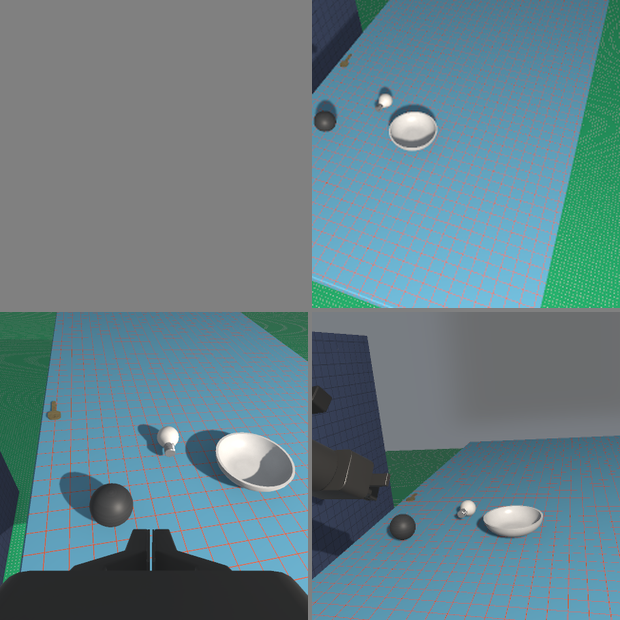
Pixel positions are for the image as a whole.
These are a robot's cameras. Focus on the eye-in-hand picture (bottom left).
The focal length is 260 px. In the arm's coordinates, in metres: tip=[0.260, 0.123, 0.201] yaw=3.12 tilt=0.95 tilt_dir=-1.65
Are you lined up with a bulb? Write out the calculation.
Bulb: pixel (167, 439)
Where the gripper would land if it went straight down: (139, 614)
Gap right in the image ≈ 0.029 m
Gap up in the image ≈ 0.191 m
Image right, in the arm's axes = (cos(yaw), sin(yaw)) = (cos(3.12), sin(3.12)) = (-1.000, 0.022)
Image up, in the arm's axes = (-sin(yaw), cos(yaw)) = (-0.022, -1.000)
Move = gap right × image right + gap up × image up = 0.029 × (-1.000, 0.022) + 0.191 × (-0.022, -1.000) = (-0.033, -0.190) m
Target = tip + move = (0.260, 0.123) + (-0.033, -0.190) = (0.227, -0.067) m
Distance to move = √((-0.033)² + (-0.190)²) = 0.193 m
Lined up (within 0.02 m)? 0.193 ≥ 0.02, so no
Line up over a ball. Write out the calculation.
Ball: pixel (111, 505)
Where the gripper would land if it went straight down: (139, 614)
Gap right in the image ≈ -0.031 m
Gap up in the image ≈ 0.077 m
Image right, in the arm's axes = (cos(yaw), sin(yaw)) = (cos(3.12), sin(3.12)) = (-1.000, 0.022)
Image up, in the arm's axes = (-sin(yaw), cos(yaw)) = (-0.022, -1.000)
Move = gap right × image right + gap up × image up = -0.031 × (-1.000, 0.022) + 0.077 × (-0.022, -1.000) = (0.029, -0.078) m
Target = tip + move = (0.260, 0.123) + (0.029, -0.078) = (0.289, 0.045) m
Distance to move = √(0.029² + (-0.078)²) = 0.083 m
Lined up before moving (within 0.02 m)? 0.083 ≥ 0.02, so no
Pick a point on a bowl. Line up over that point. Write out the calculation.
Bowl: pixel (254, 462)
Where the gripper would land if it went straight down: (139, 614)
Gap right in the image ≈ 0.146 m
Gap up in the image ≈ 0.178 m
Image right, in the arm's axes = (cos(yaw), sin(yaw)) = (cos(3.12), sin(3.12)) = (-1.000, 0.022)
Image up, in the arm's axes = (-sin(yaw), cos(yaw)) = (-0.022, -1.000)
Move = gap right × image right + gap up × image up = 0.146 × (-1.000, 0.022) + 0.178 × (-0.022, -1.000) = (-0.150, -0.175) m
Target = tip + move = (0.260, 0.123) + (-0.150, -0.175) = (0.110, -0.052) m
Distance to move = √((-0.150)² + (-0.175)²) = 0.230 m
Lined up before moving (within 0.02 m)? 0.230 ≥ 0.02, so no
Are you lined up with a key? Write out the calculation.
Key: pixel (54, 412)
Where the gripper would land if it went straight down: (139, 614)
Gap right in the image ≈ -0.136 m
Gap up in the image ≈ 0.258 m
Image right, in the arm's axes = (cos(yaw), sin(yaw)) = (cos(3.12), sin(3.12)) = (-1.000, 0.022)
Image up, in the arm's axes = (-sin(yaw), cos(yaw)) = (-0.022, -1.000)
Move = gap right × image right + gap up × image up = -0.136 × (-1.000, 0.022) + 0.258 × (-0.022, -1.000) = (0.130, -0.261) m
Target = tip + move = (0.260, 0.123) + (0.130, -0.261) = (0.390, -0.138) m
Distance to move = √(0.130² + (-0.261)²) = 0.292 m
Lined up (within 0.02 m)? 0.292 ≥ 0.02, so no
